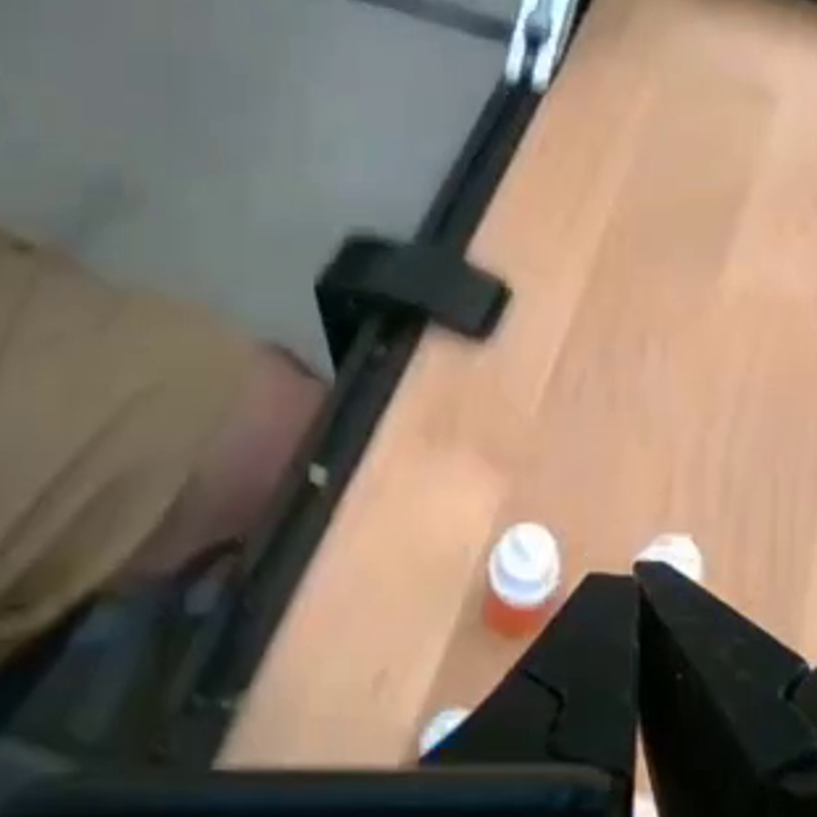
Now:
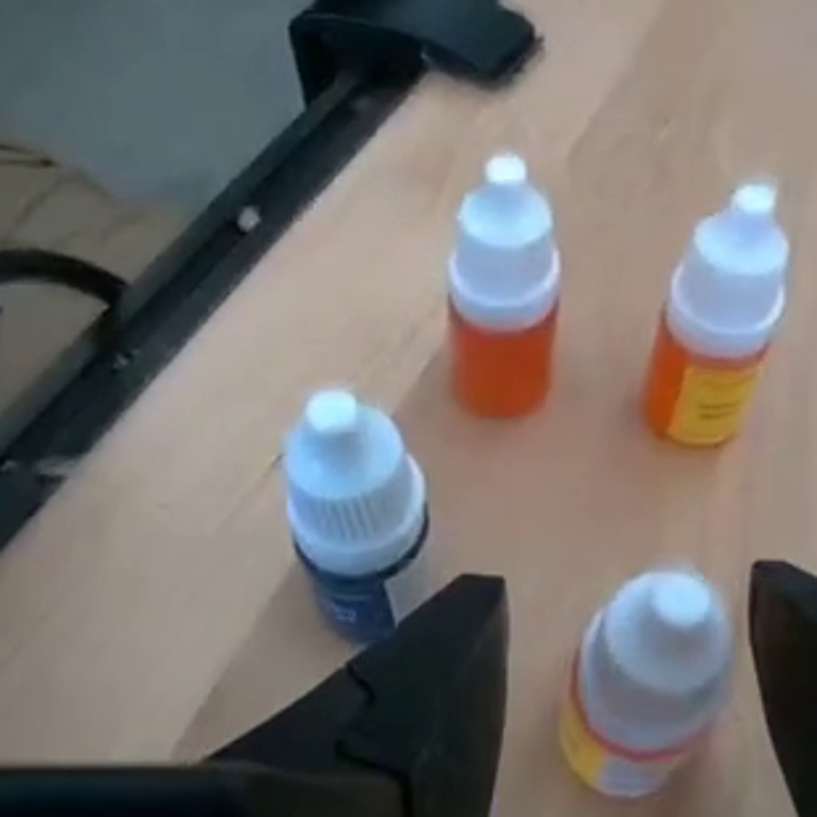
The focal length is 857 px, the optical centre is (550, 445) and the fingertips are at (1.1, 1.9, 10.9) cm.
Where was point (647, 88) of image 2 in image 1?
[592, 329]
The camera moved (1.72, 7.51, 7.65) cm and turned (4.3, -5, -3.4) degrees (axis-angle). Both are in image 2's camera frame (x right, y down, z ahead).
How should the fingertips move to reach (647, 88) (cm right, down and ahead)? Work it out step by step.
Same point in image 1: (592, 329)
Lens distortion: small
With the camera's turn undone = (592, 329) rotated by (-4.3, 5, 3.4) degrees = (672, 398)
Parallax in y = 398 - 88 = 310 px
Pixels from centre = 398 - 445 = -47 px
Depth = (focal length * move down - pixels from centre * move ahead) / parallax = (857 * 7.51 - (-47) * 7.65) / 310 = (6436.07 - (-359.55)) / 310 = 6795.62 / 310 = 21.9 cm
Right of the camera = (x - centre x) * depth / focal length = (647 - 550) * 21.9 / 857 = 2.5 cm
Down from the camera = (y - centre y) * depth / focal length = (88 - 445) * 21.9 / 857 = -9.1 cm
From the fingertips = (right, down, depth) - fingertips = (2.5, -9.1, 21.9) - (1.1, 1.9, 10.9) = (1.4, -11.0, 11.0) cm
Between the fingers? no
